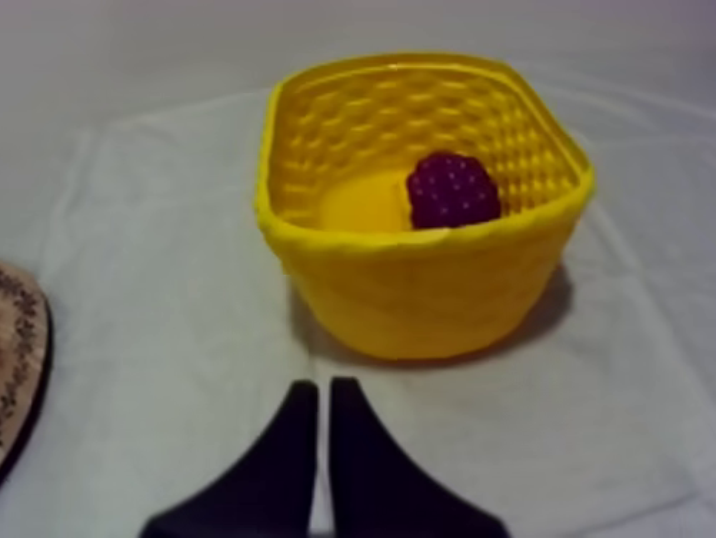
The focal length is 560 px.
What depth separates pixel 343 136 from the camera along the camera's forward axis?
1.384 feet

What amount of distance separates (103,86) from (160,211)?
0.244 meters

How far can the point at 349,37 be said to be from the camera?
1.955 feet

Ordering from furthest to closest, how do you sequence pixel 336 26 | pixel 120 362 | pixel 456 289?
1. pixel 336 26
2. pixel 120 362
3. pixel 456 289

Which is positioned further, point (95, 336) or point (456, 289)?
point (95, 336)

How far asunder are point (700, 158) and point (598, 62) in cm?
21.5

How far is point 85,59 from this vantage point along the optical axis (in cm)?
56.6

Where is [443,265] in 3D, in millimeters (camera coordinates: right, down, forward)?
(38, -2, 248)

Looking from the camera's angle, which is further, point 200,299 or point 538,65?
point 538,65

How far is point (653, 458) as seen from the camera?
0.252 meters

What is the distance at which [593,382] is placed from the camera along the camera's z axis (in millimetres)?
293

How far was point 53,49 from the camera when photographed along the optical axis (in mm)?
551

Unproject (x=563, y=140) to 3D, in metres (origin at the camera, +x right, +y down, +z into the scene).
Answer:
(0.118, -0.073, 0.299)

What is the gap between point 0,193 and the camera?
0.542m

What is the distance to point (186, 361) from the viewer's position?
344mm

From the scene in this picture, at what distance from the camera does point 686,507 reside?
22.8 centimetres

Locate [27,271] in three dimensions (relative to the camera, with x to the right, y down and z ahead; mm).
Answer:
(-277, 2, 408)

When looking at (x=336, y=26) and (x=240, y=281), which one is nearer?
(x=240, y=281)

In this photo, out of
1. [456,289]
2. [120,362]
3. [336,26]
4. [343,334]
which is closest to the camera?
[456,289]

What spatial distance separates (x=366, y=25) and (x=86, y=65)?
33.3 cm

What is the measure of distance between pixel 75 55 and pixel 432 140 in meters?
0.440

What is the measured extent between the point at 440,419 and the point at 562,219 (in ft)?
0.407

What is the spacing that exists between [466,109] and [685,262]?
0.654 feet
